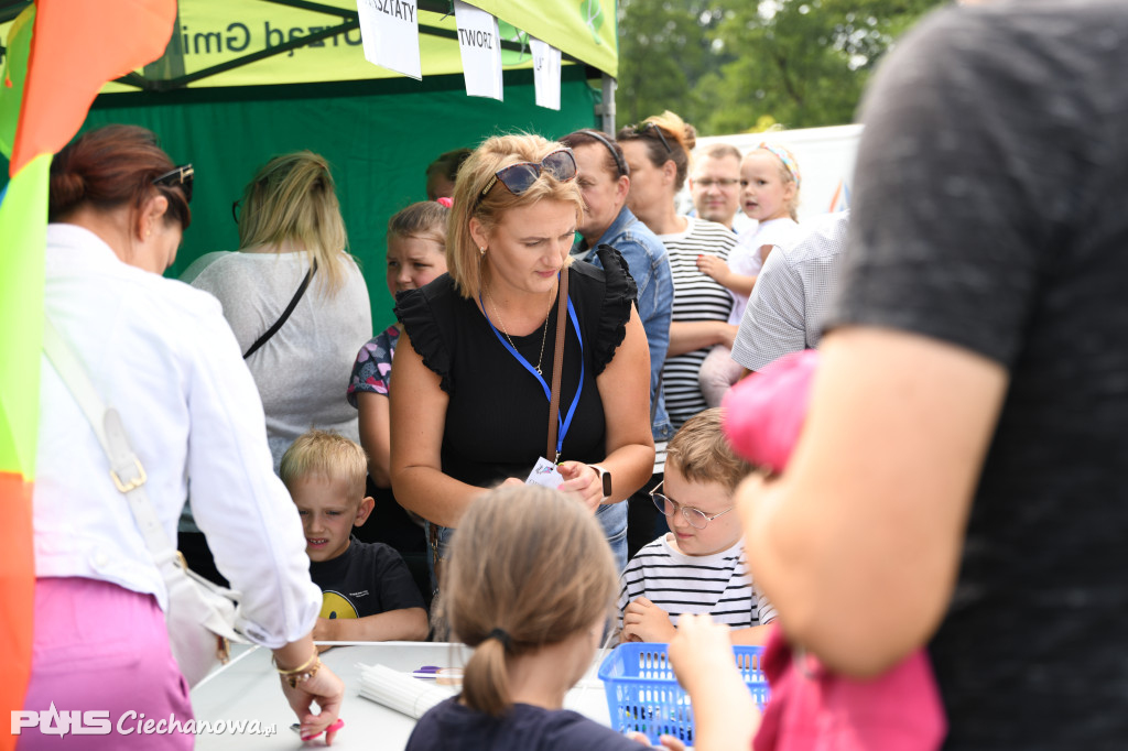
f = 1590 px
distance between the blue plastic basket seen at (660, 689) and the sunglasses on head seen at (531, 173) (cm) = 90
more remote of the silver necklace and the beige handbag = silver necklace
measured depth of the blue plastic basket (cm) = 189
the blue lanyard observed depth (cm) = 254
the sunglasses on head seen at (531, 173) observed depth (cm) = 245
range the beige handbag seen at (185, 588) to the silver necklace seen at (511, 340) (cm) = 85
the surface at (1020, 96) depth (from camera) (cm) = 122
